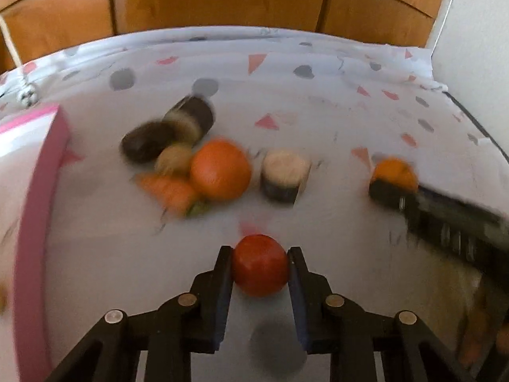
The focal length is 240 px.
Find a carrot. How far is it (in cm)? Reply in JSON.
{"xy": [170, 190], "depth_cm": 13.9}
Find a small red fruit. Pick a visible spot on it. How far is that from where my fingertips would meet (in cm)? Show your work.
Where the fingertips would meet: pixel (258, 251), depth ≈ 13.1 cm
Small red fruit: pixel (260, 269), depth ≈ 10.4 cm
Forward = object depth − fingertip depth = 10.4 − 13.1 = -2.7 cm
Right of the fingertips ≈ 0.1 cm
Down from the fingertips ≈ 0.1 cm
Distance = √(forward² + right² + down²) = √((-2.7)² + 0.1² + 0.1²) = 2.7 cm
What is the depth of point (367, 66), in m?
0.321
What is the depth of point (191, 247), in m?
0.132
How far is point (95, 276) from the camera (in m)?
0.107
